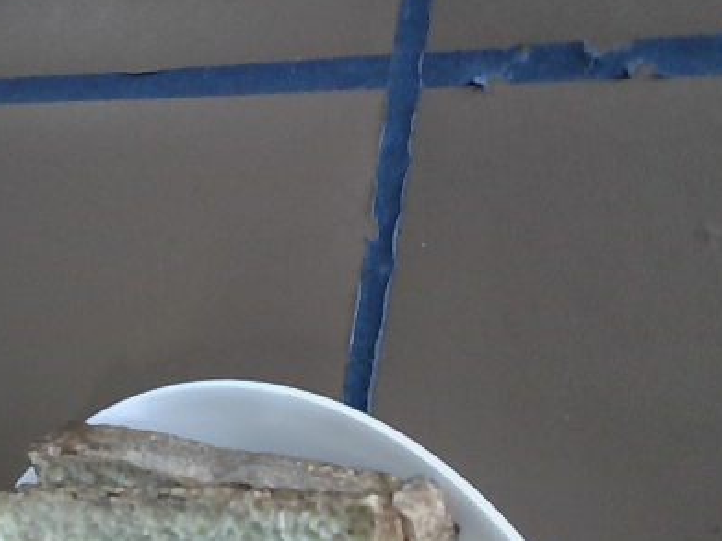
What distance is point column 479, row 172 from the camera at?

Approximately 23.0 centimetres

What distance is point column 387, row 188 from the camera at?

Approximately 24.1 centimetres

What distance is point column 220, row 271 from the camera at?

Approximately 26.1 centimetres

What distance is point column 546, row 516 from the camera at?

Approximately 20.7 centimetres

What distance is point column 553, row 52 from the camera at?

Approximately 22.8 centimetres

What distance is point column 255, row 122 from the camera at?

Approximately 26.5 centimetres

